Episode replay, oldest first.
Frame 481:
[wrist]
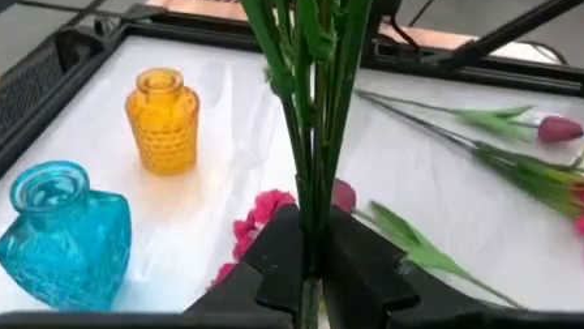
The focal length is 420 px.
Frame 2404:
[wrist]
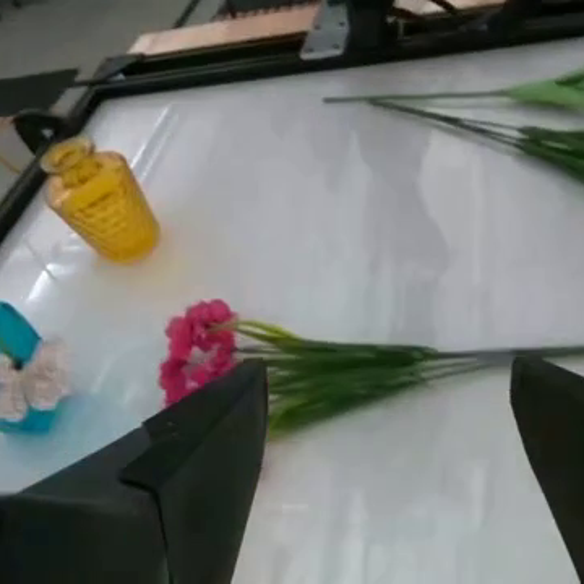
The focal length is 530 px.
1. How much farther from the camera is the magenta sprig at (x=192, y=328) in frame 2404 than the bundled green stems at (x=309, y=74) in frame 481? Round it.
30 cm.
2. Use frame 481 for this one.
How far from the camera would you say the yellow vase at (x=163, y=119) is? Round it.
42 cm.
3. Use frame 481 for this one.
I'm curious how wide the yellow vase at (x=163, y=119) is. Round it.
7 cm.
